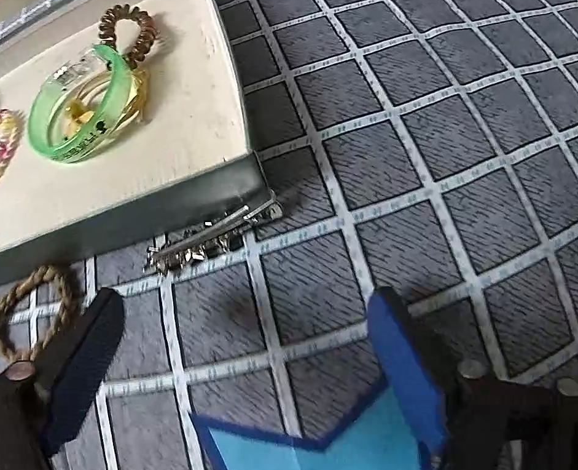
The spot at pixel (241, 181) is less than 22cm from camera, true?
Answer:
Yes.
Tell me the distance from the camera to the spot at pixel (88, 199).
Answer:
17.2cm.
34cm: is the spot at pixel (153, 111) farther than that from the camera?
Answer:
No.
